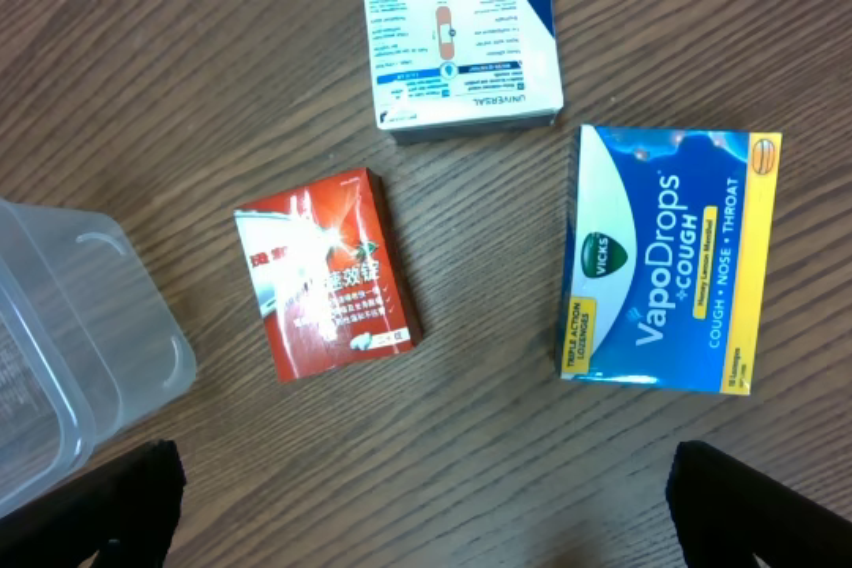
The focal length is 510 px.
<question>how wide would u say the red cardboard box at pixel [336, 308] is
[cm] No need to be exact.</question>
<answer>7 cm.</answer>
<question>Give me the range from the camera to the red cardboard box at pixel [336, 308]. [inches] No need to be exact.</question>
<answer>9 in.</answer>
